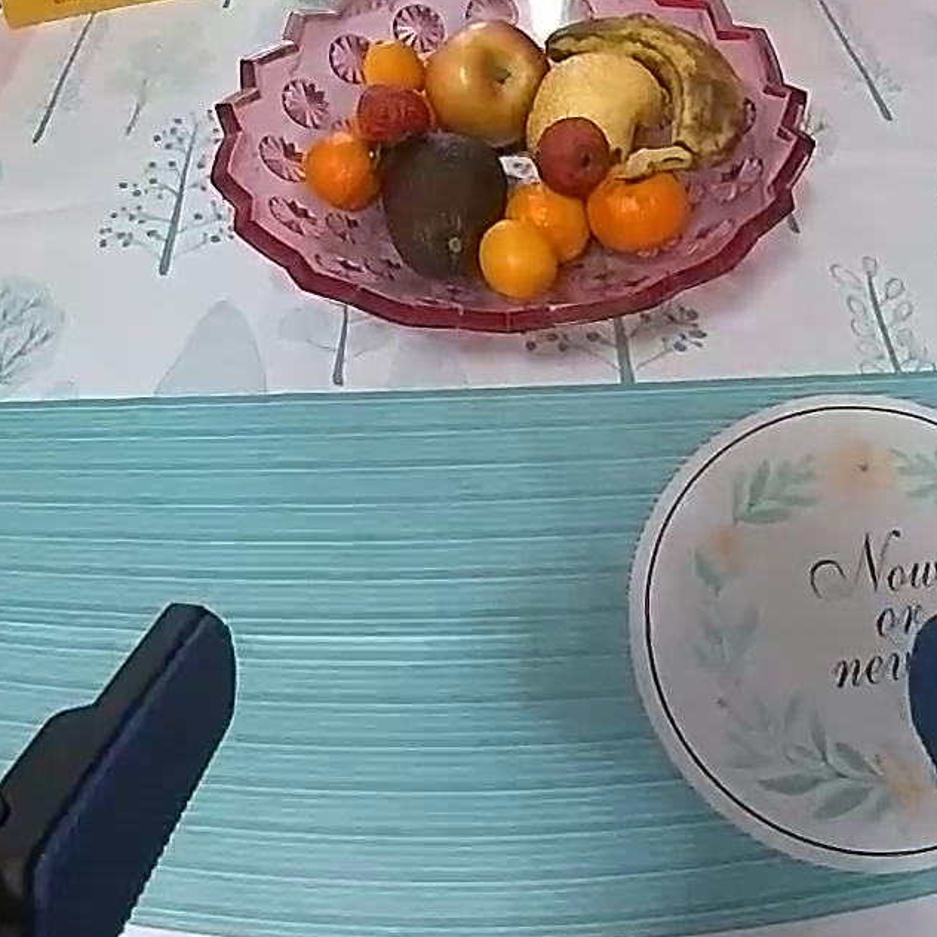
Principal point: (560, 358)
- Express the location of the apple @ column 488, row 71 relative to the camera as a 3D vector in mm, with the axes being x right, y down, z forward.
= (-36, -149, 437)
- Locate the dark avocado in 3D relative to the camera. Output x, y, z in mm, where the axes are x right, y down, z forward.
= (-50, -81, 391)
